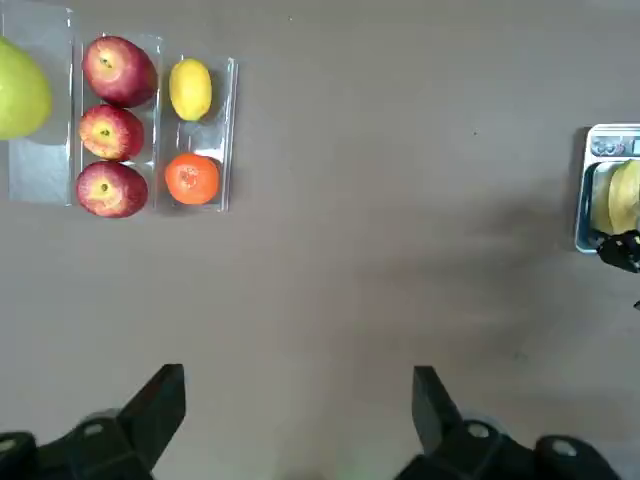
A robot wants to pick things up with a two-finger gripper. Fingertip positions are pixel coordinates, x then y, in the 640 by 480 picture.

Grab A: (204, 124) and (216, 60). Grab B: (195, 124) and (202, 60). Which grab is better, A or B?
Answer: B

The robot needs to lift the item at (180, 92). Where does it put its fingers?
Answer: [[189, 123], [204, 61]]

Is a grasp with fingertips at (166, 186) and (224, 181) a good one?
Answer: No

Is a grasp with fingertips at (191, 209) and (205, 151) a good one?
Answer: Yes

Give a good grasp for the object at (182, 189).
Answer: [[192, 148], [196, 209]]

